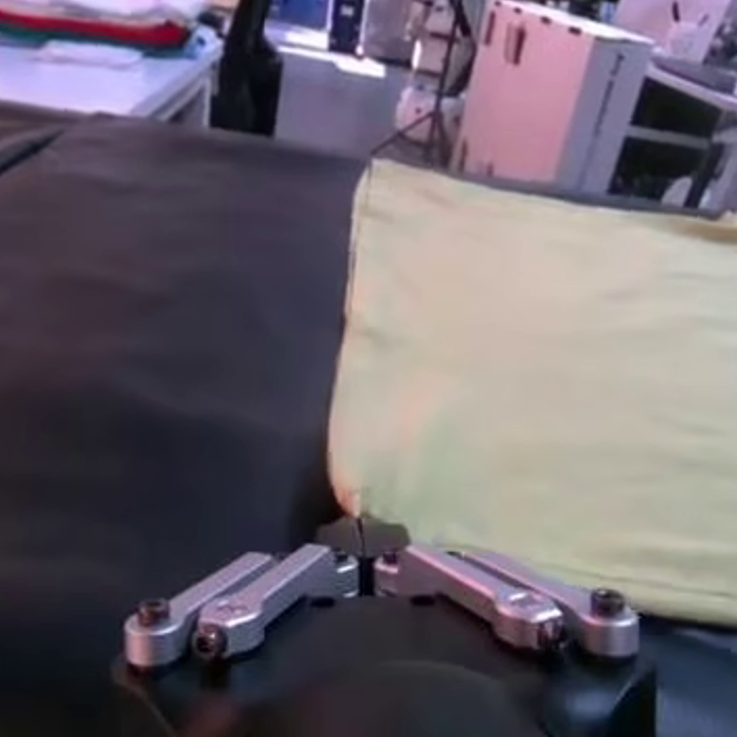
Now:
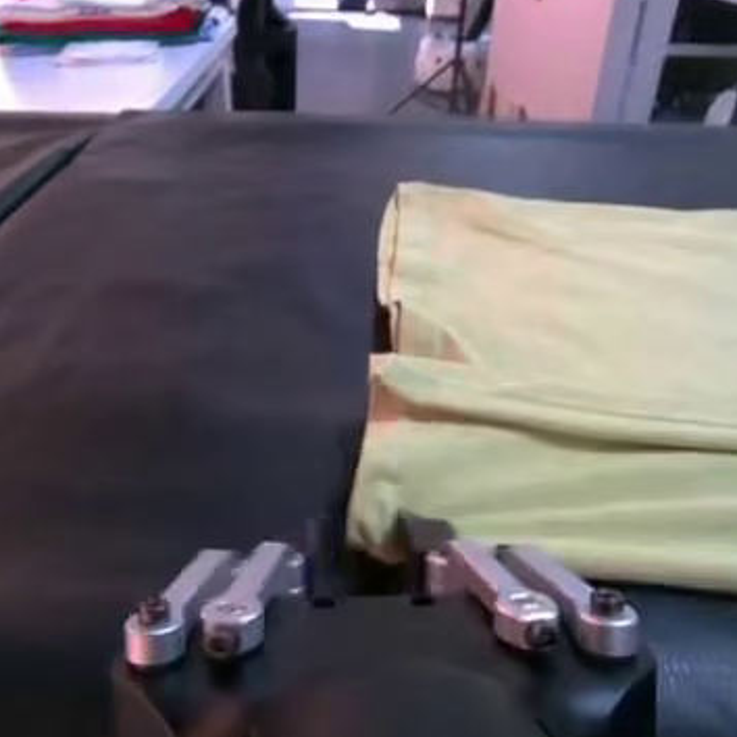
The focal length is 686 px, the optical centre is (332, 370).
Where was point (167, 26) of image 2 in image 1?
[152, 37]
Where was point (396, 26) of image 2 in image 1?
[382, 73]
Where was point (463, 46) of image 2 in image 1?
[442, 101]
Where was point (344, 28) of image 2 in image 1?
[332, 68]
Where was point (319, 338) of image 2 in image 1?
[257, 351]
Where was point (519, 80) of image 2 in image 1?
[490, 138]
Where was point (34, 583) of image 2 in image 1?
out of view
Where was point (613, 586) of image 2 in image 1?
hidden
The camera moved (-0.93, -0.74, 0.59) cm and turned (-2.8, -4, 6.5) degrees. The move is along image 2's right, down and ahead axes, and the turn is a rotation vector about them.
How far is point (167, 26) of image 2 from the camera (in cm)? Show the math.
Match in image 1: (152, 37)
Lens distortion: small
Corrected for the turn = (152, 37) rotated by (2.8, 4, -6.5) degrees = (160, 21)
Parallax in x = 160 − 167 = -7 px, too small to triangulate
Depth by eye ≈ 92.6 cm
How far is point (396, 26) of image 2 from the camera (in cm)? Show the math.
Match in image 1: (382, 73)
Lens distortion: small
Corrected for the turn = (382, 73) rotated by (2.8, 4, -6.5) degrees = (395, 24)
Parallax in y = 24 − 26 = -2 px, too small to triangulate
Depth by eye ≈ 523.8 cm
